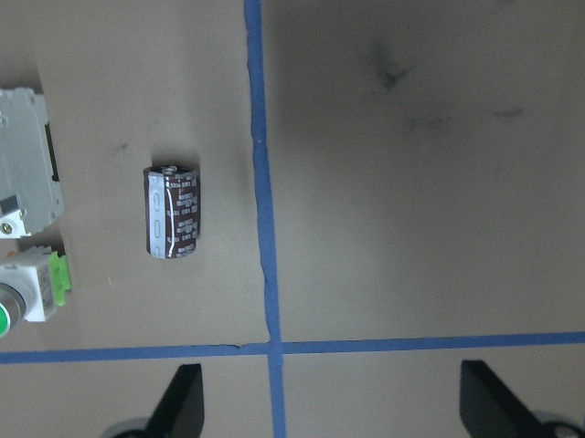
In the wrist camera frame, the gripper points at the capacitor near (171, 186) by going up.
Compared with the jaws, the capacitor near (171, 186) is off to the left.
For the fingertips to be even with the capacitor near (171, 186), the arm must advance 8.6 centimetres.
